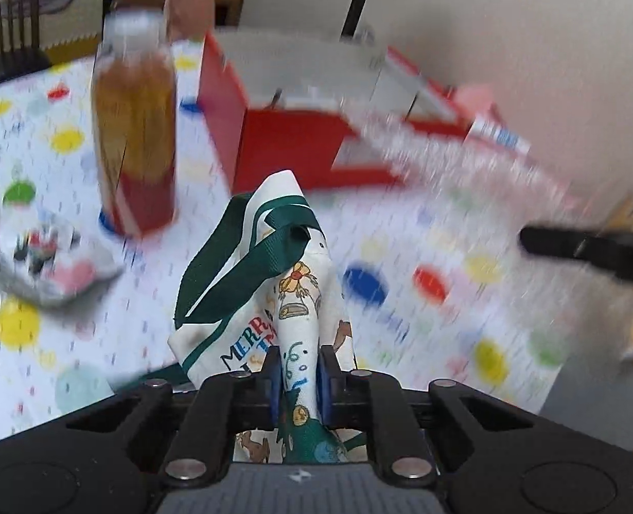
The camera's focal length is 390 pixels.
Find out if the surface at (497, 281) is farther than 0.7 metres from the camera
Answer: no
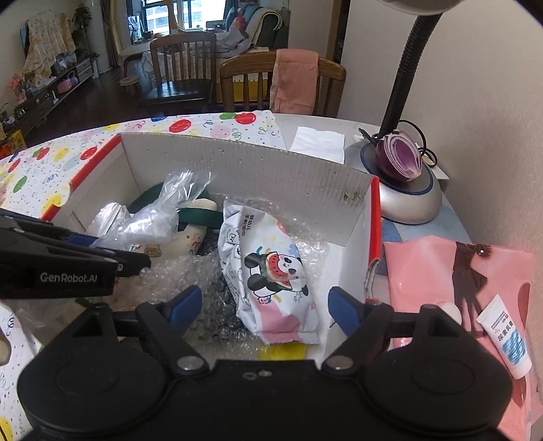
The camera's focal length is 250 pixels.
Find out if the surface at (93, 80) is farther than 6 metres from the camera
Answer: no
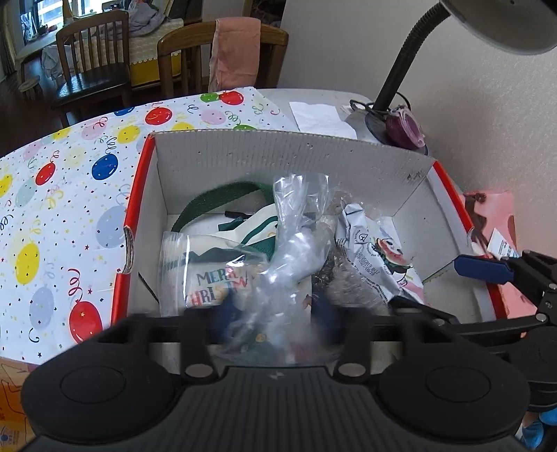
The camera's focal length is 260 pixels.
Find out if the surface at (143, 90) is farther than 2 metres from the camera
Answer: no
